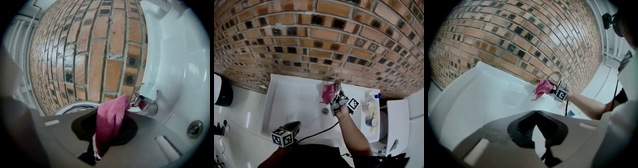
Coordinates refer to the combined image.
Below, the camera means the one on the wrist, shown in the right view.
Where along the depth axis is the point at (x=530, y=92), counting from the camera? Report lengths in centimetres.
About 42.1cm.
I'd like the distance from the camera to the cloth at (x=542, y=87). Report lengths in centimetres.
About 31.4cm.
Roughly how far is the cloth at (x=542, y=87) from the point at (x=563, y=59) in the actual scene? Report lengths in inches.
About 13.7in.
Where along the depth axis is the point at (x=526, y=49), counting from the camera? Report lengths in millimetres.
About 290mm.
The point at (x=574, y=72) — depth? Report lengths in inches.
About 20.9in.
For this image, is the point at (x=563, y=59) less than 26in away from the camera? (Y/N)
Y.
